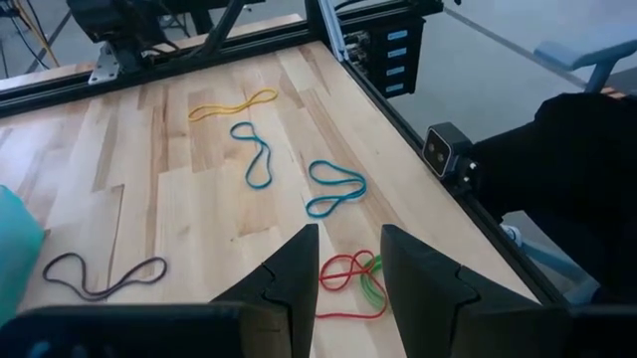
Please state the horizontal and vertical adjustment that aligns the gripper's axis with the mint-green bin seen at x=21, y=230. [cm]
32.2 left, 10.5 down
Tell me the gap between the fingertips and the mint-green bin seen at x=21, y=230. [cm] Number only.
39.2
